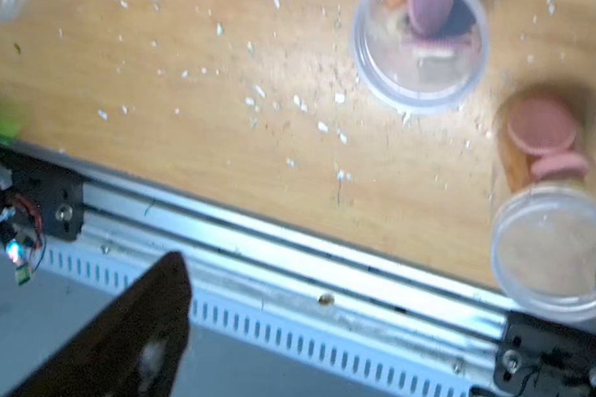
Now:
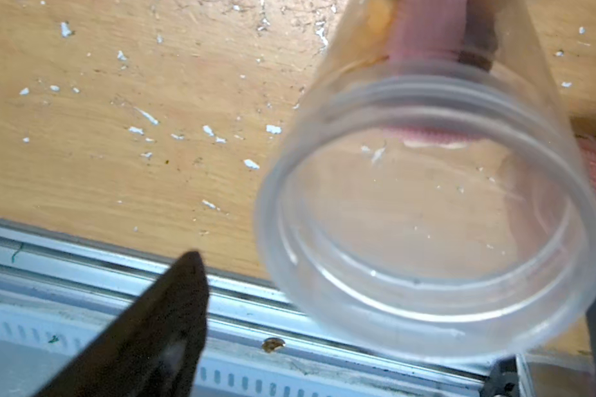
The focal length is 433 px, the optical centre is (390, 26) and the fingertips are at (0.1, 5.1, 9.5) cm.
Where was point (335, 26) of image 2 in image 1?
[378, 21]
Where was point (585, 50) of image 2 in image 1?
[539, 33]
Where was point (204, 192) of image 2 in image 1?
[288, 152]
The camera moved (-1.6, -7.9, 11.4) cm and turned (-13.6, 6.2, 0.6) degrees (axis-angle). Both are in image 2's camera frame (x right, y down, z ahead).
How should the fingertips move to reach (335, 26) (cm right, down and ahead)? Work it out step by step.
Match in image 1: (378, 21)
Lens distortion: small
Without the rotation = (378, 21) rotated by (13.6, -6.2, -0.6) degrees = (329, -84)
Shift in y = -84 - 26 = -110 px
Pixels from centre = -84 - 26 = -110 px
Depth = (focal length × move down - pixels from centre × move ahead) / shift = (433 × (-7.9) - (-110) × 11.4) / (-110) = (-3420.7 - (-1254)) / (-110) = -2166.7 / (-110) = 19.7 cm
Right of the camera = (x - centre x) × depth / focal length = (335 - 390) × 19.7 / 433 = -2.5 cm
Down from the camera = (y - centre y) × depth / focal length = (26 - 26) × 19.7 / 433 = 0.0 cm
From the fingertips = (right, down, depth) - fingertips = (-2.5, 0.0, 19.7) - (0.1, 5.1, 9.5) = (-2.6, -5.1, 10.2) cm
Between the fingers? no
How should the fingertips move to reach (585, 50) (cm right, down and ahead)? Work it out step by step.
Match in image 1: (539, 33)
Lens distortion: small
Without the rotation = (539, 33) rotated by (13.6, -6.2, -0.6) degrees = (491, -71)
Shift in y = -71 - 50 = -121 px
Pixels from centre = -71 - 26 = -97 px
Depth = (focal length × move down - pixels from centre × move ahead) / shift = (433 × (-7.9) - (-97) × 11.4) / (-121) = (-3420.7 - (-1105.8)) / (-121) = -2314.9 / (-121) = 19.1 cm
Right of the camera = (x - centre x) × depth / focal length = (585 - 390) × 19.1 / 433 = 8.6 cm
Down from the camera = (y - centre y) × depth / focal length = (50 - 26) × 19.1 / 433 = 1.1 cm
From the fingertips = (right, down, depth) - fingertips = (8.6, 1.1, 19.1) - (0.1, 5.1, 9.5) = (8.5, -4.0, 9.6) cm
Between the fingers? no
